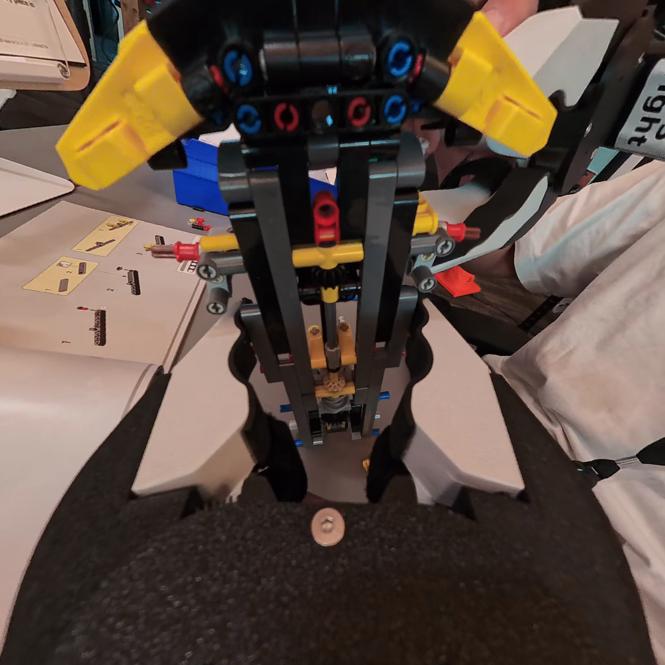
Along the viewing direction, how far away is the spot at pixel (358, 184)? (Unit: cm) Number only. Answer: 7.6
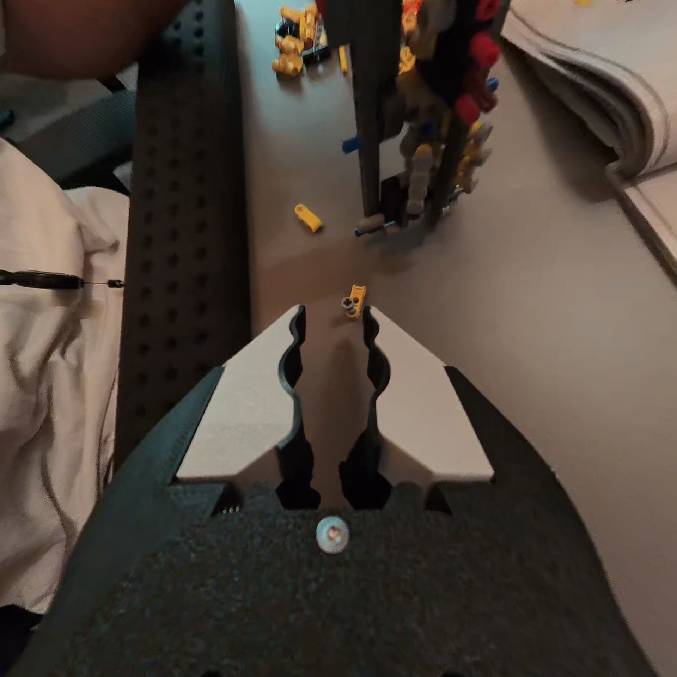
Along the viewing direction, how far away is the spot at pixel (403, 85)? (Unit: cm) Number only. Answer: 10.9
